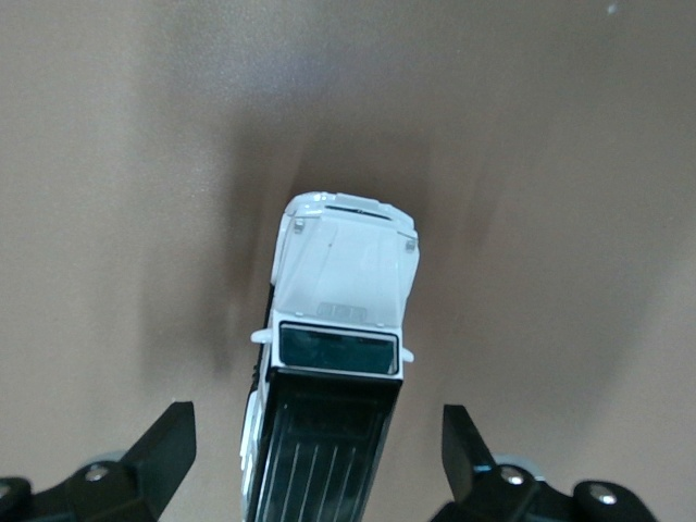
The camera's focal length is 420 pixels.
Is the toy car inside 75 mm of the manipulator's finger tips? yes
